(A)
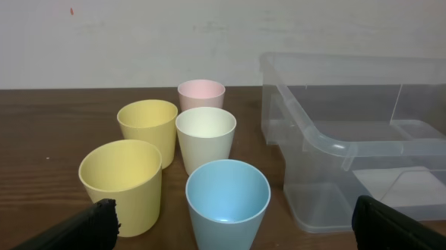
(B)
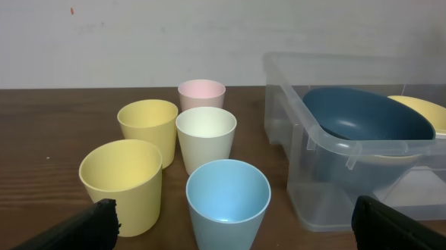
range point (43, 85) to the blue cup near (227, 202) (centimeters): 54
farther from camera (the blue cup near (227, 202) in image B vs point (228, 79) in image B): point (228, 79) in image B
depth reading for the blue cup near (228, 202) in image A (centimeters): 28
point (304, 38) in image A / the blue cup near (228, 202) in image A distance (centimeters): 45
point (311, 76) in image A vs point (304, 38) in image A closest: point (311, 76) in image A
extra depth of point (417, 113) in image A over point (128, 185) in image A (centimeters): 17
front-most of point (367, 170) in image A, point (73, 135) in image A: point (367, 170) in image A
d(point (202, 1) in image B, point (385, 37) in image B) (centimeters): 44
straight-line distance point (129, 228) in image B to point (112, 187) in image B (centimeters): 5
